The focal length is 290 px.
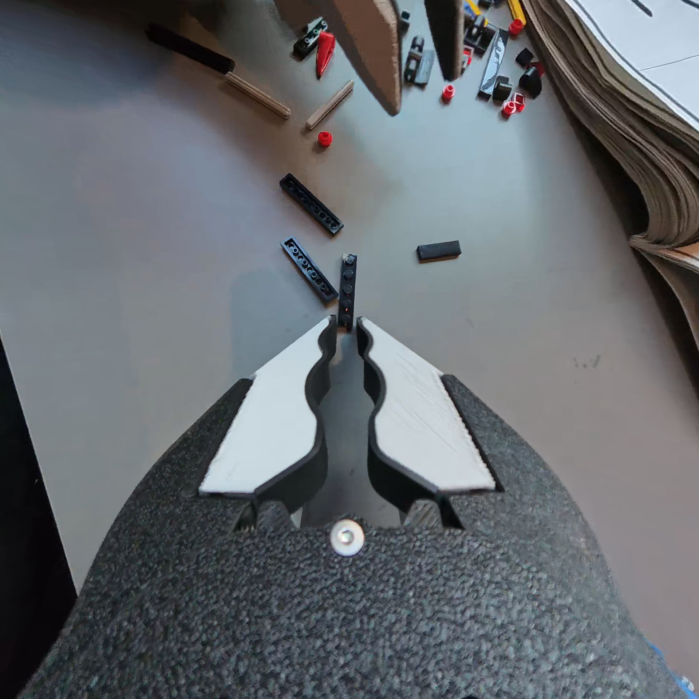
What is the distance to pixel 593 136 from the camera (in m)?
0.18

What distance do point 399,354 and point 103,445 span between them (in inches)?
5.63

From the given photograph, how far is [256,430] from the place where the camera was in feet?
0.25

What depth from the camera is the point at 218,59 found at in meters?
0.16

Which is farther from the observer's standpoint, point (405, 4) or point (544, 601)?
point (405, 4)

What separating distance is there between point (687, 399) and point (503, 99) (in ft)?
0.68

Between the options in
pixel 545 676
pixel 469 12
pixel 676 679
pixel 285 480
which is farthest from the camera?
pixel 469 12

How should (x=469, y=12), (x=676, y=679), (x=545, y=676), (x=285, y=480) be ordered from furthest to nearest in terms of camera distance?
(x=469, y=12) > (x=676, y=679) > (x=285, y=480) > (x=545, y=676)

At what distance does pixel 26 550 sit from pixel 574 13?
0.39m

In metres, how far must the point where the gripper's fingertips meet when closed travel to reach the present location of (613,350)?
0.15

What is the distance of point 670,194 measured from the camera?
15.3 centimetres

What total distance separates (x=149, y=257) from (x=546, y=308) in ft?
0.71

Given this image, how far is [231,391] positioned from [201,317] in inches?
3.01

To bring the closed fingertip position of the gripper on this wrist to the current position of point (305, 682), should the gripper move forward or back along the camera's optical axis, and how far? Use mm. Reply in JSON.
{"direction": "back", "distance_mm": 115}

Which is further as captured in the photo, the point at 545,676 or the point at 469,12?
the point at 469,12

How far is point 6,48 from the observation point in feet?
0.50

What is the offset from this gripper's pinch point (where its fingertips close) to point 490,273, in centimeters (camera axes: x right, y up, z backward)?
(8.1, 2.9, -1.5)

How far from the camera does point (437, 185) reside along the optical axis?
0.560 ft

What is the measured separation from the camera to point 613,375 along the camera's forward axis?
0.550ft

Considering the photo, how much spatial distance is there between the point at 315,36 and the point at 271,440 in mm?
228

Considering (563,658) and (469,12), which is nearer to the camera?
(563,658)

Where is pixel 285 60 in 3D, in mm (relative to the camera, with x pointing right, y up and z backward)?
(-37, 167, -170)

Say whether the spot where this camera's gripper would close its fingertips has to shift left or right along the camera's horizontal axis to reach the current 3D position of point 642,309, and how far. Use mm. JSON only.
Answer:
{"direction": "right", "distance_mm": 175}

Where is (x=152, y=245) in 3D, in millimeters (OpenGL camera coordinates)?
(-101, 53, -150)

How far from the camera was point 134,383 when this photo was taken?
142 mm

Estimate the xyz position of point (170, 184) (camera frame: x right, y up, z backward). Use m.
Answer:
(-0.094, 0.087, -0.154)

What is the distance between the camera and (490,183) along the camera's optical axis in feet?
0.57
